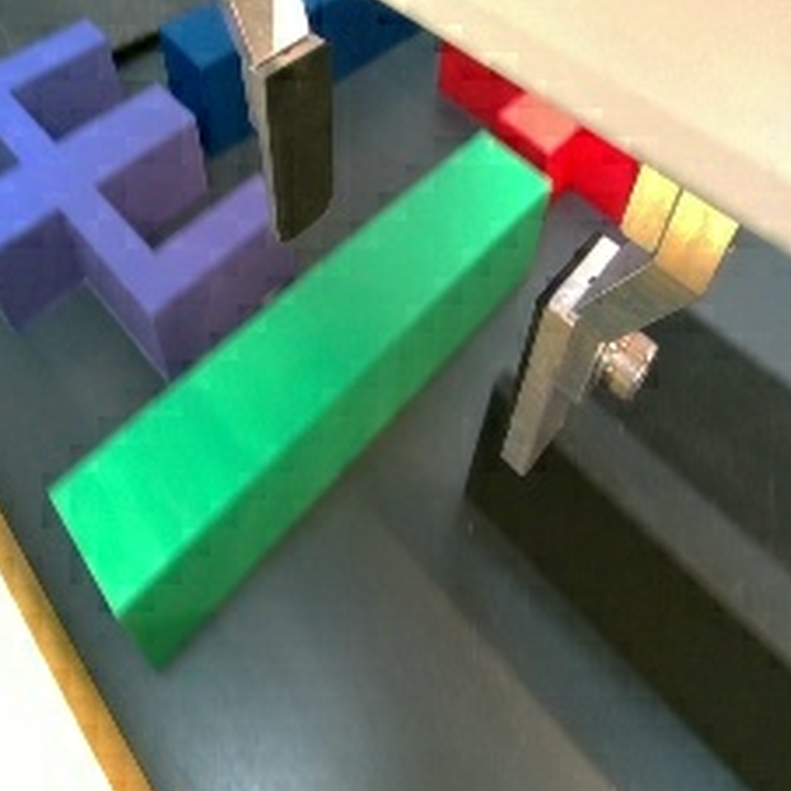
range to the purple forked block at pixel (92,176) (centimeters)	22.3
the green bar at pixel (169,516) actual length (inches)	7.7
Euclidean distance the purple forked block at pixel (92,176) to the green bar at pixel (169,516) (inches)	5.2
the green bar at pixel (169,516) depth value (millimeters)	151
